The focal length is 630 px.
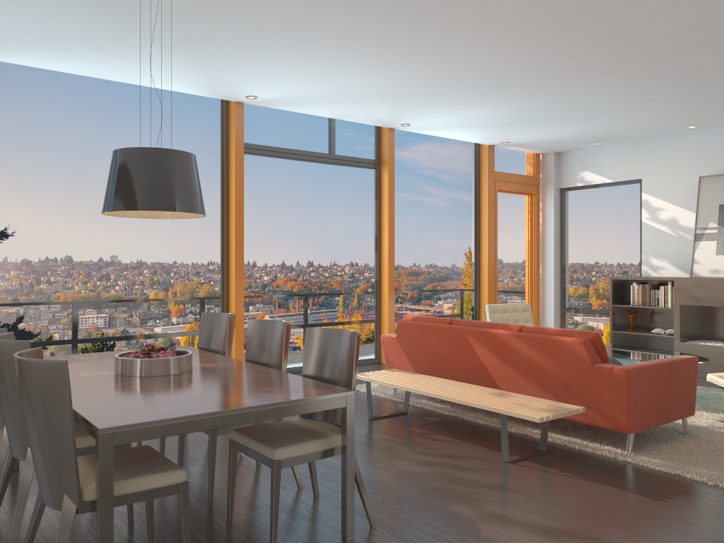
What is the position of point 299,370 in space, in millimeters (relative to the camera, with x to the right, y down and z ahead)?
(-768, 1277, 7693)

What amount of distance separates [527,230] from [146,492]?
8656 mm

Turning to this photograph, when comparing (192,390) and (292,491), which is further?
(292,491)

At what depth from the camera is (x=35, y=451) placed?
7.84 ft

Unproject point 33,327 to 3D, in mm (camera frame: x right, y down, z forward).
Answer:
(-3120, 579, 5957)

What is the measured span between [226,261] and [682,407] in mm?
4757

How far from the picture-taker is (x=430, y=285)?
906cm

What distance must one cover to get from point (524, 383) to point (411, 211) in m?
4.38

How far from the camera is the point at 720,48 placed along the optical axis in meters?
5.29

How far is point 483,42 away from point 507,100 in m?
1.91

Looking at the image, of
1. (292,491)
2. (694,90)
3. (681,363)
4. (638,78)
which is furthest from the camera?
(694,90)

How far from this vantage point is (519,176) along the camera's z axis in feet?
32.7

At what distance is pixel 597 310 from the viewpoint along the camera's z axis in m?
9.68

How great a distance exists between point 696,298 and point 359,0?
5.87 m

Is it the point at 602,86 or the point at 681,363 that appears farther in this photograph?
the point at 602,86

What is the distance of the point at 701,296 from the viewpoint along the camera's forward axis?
7.74 metres

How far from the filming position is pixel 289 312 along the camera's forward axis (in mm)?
7648

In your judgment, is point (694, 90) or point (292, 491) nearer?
point (292, 491)

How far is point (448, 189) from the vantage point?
9.28m

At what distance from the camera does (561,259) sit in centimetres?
1022

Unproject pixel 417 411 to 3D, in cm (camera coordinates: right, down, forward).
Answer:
(50, 131, 563)

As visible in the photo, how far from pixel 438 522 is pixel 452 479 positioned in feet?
2.23

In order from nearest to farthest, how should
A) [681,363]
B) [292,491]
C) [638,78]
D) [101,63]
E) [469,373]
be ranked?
[292,491] < [681,363] < [469,373] < [101,63] < [638,78]
